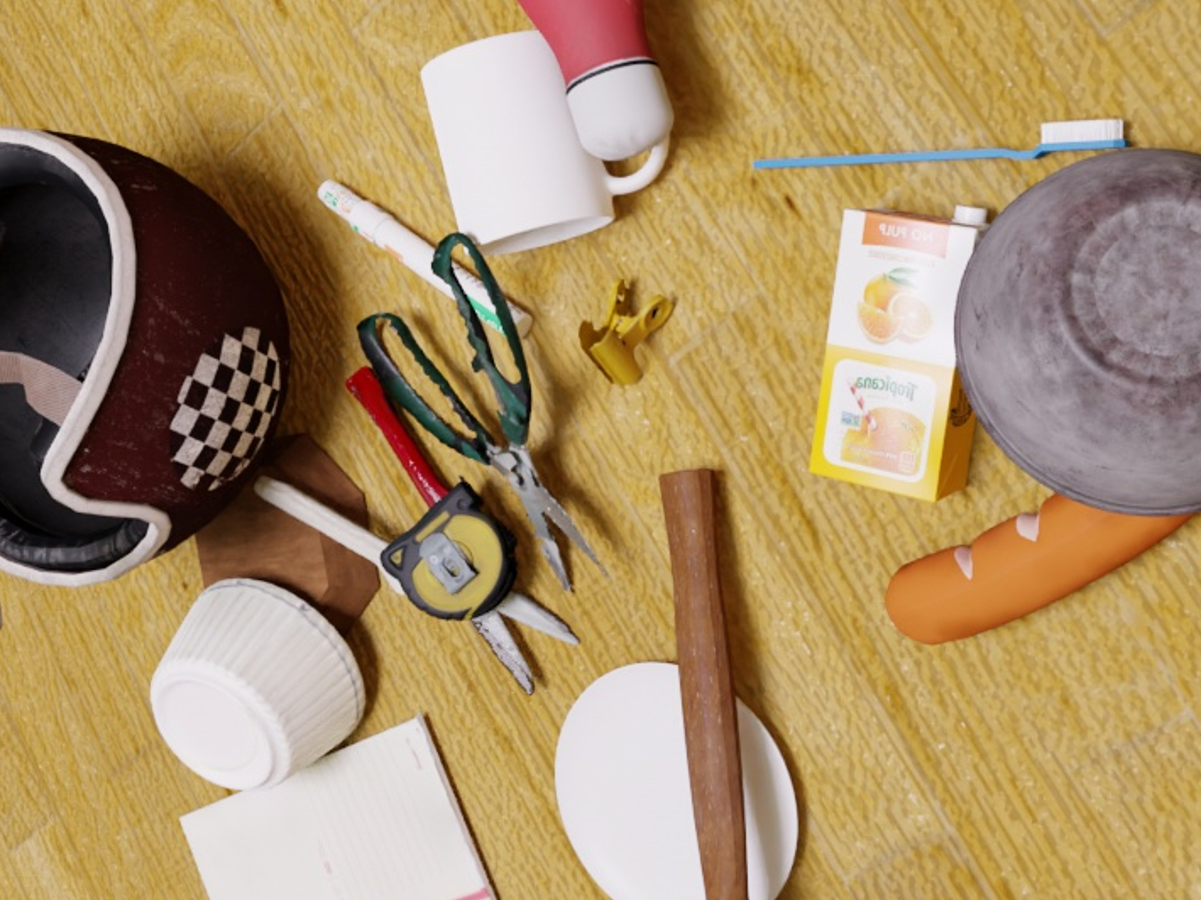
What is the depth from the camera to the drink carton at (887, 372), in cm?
66.8
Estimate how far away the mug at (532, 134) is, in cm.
74.2
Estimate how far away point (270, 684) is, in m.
0.817
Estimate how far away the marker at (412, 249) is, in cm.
81.5
